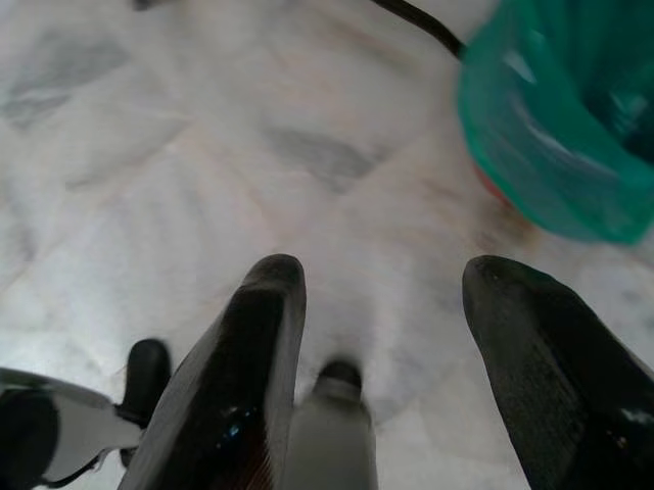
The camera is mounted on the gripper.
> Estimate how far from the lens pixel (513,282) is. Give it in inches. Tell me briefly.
Pixel (513,282) has a depth from the camera of 3 inches.
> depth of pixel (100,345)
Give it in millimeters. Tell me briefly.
The z-distance from the camera to pixel (100,345) is 664 millimeters.
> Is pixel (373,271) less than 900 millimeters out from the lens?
yes
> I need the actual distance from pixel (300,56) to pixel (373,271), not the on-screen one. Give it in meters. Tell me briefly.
In the real scene, pixel (300,56) and pixel (373,271) are separated by 0.44 meters, point to point.
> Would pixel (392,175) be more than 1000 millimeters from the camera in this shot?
no
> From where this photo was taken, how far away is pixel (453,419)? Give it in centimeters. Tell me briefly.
Pixel (453,419) lies at roughly 61 centimeters from the camera.
